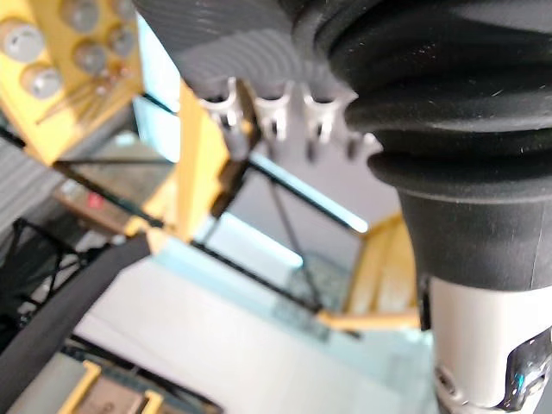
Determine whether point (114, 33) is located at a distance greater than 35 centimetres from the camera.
yes

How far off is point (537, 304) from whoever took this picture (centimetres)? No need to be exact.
Roughly 7 centimetres from the viewpoint.

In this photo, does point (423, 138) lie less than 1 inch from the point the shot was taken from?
no

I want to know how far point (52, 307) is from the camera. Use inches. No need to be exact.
38 inches.

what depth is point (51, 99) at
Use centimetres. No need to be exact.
69 centimetres or so.

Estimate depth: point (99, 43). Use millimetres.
Close to 723 millimetres.

